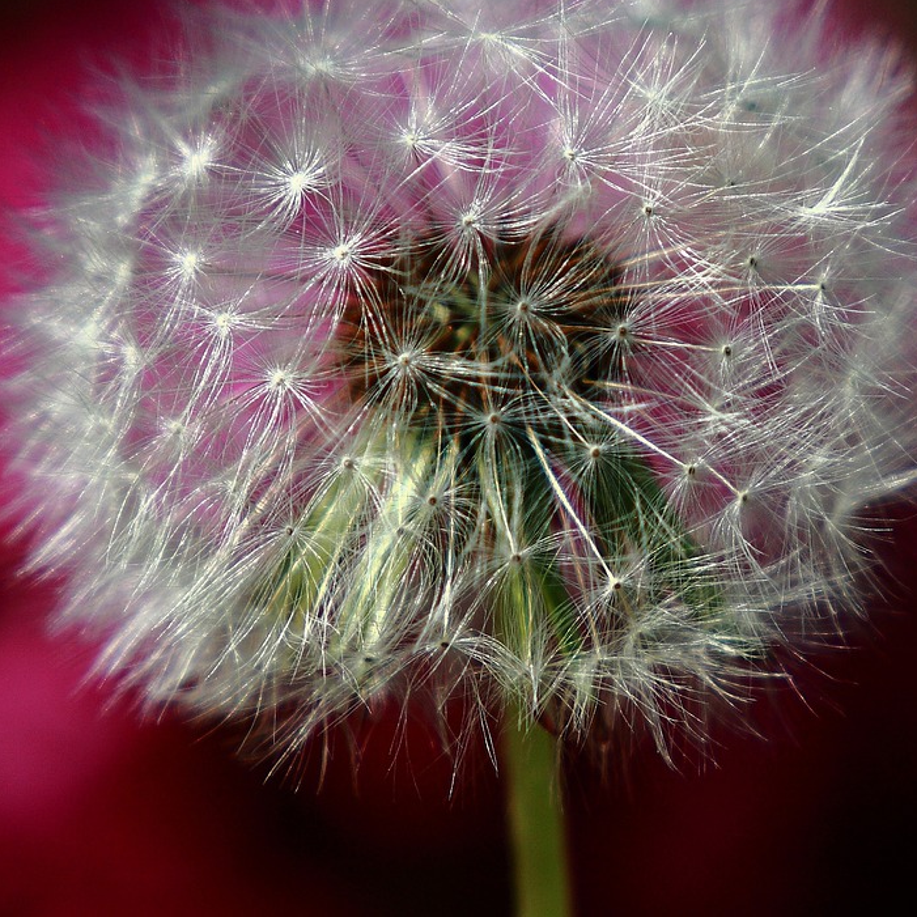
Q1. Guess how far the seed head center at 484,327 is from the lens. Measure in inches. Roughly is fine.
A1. around 3 in

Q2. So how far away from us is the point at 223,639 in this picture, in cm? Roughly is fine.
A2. around 8 cm

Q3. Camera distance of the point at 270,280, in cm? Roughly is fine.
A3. around 8 cm

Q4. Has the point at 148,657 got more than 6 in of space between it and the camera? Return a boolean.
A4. false

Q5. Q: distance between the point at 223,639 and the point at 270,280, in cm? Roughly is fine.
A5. around 2 cm

